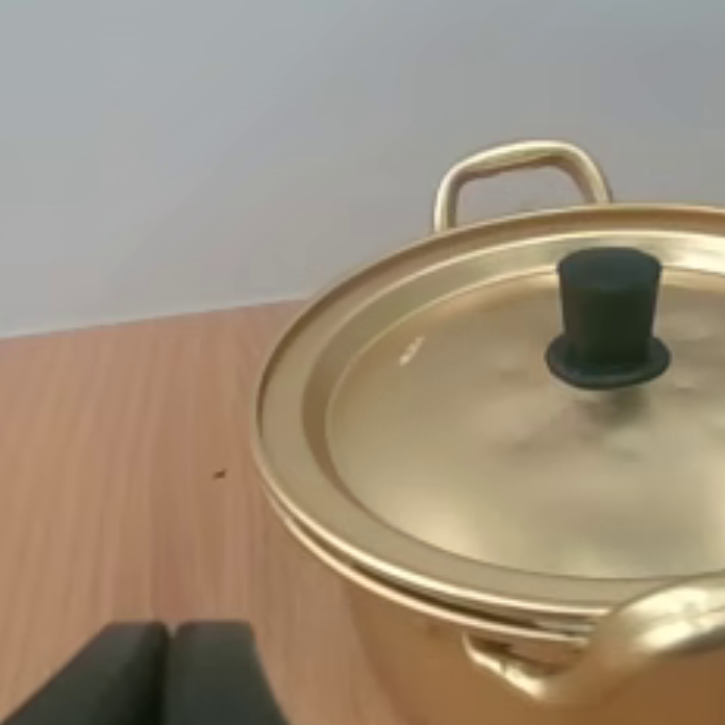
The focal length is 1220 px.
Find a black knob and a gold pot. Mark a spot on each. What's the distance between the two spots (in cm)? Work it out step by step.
Black knob: at (607, 285), depth ~ 26.0 cm
Gold pot: at (629, 467), depth ~ 25.2 cm
Difference in the image plane ~ 3.9 cm
Depth difference = 26.0 - 25.2 = 0.8 cm
Total distance = sqrt(difference in the image plane**2 + depth difference**2) = sqrt(3.9**2 + 0.8**2) = 4.0 cm
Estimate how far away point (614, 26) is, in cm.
44.5
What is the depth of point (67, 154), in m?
0.465
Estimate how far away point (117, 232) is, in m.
0.483
